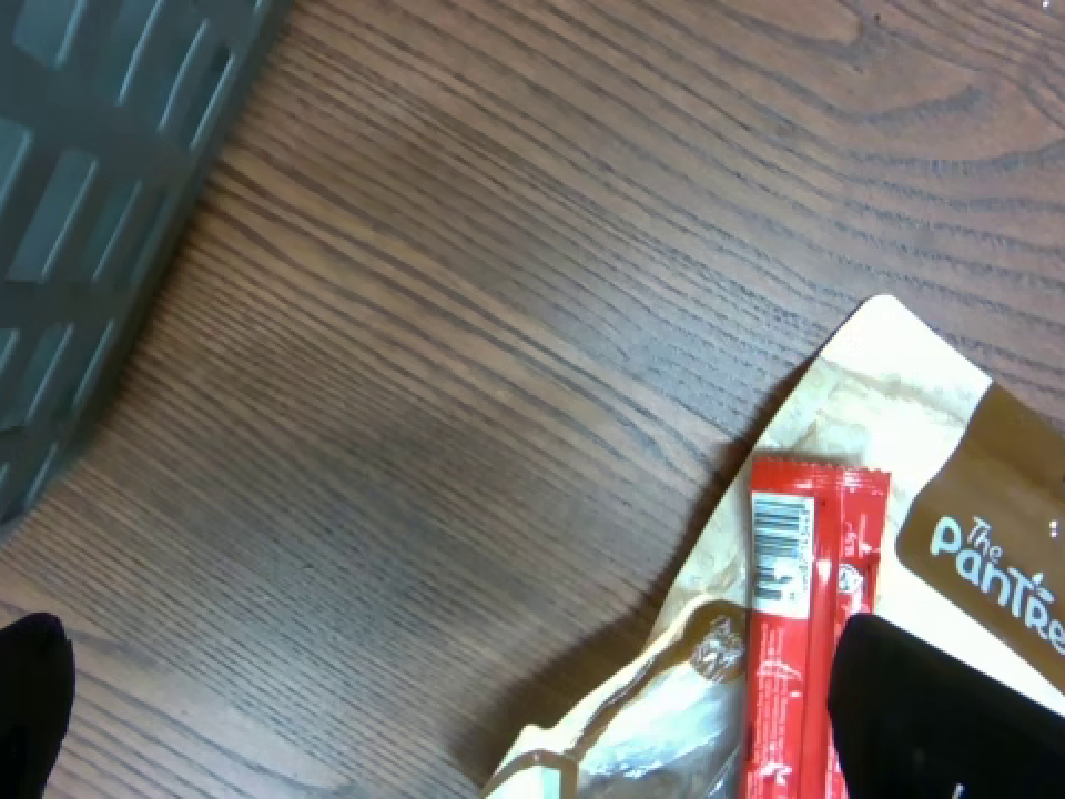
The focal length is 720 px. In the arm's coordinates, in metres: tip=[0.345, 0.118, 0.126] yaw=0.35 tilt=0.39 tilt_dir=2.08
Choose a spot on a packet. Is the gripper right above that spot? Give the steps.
Packet: at (1010, 573)
Where the gripper would land: (466, 480)
Offset right in the picture: about 0.152 m
Offset up in the picture: about -0.019 m
Picture right, in the arm's axes = (cos(yaw), sin(yaw)) = (cos(0.35), sin(0.35)) = (0.939, 0.343)
Picture up, in the arm's axes = (-sin(yaw), cos(yaw)) = (-0.343, 0.939)
Move = offset right * picture right + offset up * picture up = 0.152 * (0.939, 0.343) + (-0.019) * (-0.343, 0.939) = (0.149, 0.034) m
Target = tip + move = (0.345, 0.118) + (0.149, 0.034) = (0.494, 0.152) m
Distance to move = sqrt(0.149^2 + 0.034^2) = 0.153 m
Lined up (within 0.02 m)? 0.153 >= 0.02, so no
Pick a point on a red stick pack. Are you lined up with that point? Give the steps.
Red stick pack: at (819, 502)
Where the gripper would land: (466, 480)
Offset right in the picture: about 0.096 m
Offset up in the picture: about 0.001 m
Picture right, in the arm's axes = (cos(yaw), sin(yaw)) = (cos(0.35), sin(0.35)) = (0.939, 0.343)
Picture up, in the arm's axes = (-sin(yaw), cos(yaw)) = (-0.343, 0.939)
Move = offset right * picture right + offset up * picture up = 0.096 * (0.939, 0.343) + 0.001 * (-0.343, 0.939) = (0.090, 0.034) m
Target = tip + move = (0.345, 0.118) + (0.090, 0.034) = (0.435, 0.152) m
Distance to move = sqrt(0.090^2 + 0.034^2) = 0.096 m
Lined up (within 0.02 m)? 0.096 >= 0.02, so no
